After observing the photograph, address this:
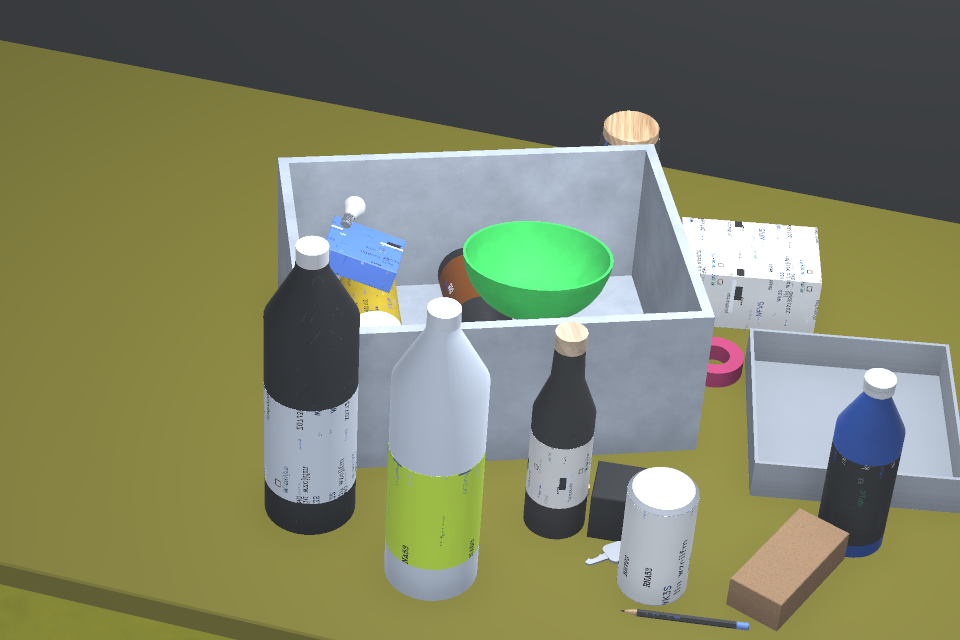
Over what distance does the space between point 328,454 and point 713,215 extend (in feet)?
2.29

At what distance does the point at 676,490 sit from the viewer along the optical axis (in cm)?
212.7

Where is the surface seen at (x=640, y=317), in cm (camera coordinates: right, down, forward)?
(15.5, -0.2, 224.9)

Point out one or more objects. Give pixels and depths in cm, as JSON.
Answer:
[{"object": "key", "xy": [607, 554], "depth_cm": 222.8}, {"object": "box", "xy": [787, 569], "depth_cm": 217.9}]

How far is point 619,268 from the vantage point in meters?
2.57

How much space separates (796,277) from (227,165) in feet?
2.25

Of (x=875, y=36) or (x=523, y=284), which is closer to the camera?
(x=523, y=284)

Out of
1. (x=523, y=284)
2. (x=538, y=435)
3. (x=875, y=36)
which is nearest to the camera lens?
(x=538, y=435)

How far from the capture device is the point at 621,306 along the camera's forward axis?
2.54 meters

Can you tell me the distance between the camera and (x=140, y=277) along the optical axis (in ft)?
8.32

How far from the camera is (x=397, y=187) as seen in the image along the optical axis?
96.97 inches

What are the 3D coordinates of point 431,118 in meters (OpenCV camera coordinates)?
(-0.059, -0.247, 2.858)

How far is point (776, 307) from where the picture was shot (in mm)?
2498

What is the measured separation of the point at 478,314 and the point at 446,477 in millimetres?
346

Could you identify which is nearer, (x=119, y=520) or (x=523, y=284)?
(x=119, y=520)

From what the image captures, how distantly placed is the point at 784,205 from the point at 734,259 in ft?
0.77

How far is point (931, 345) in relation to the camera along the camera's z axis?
2.44m

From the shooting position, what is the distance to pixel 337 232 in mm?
2413
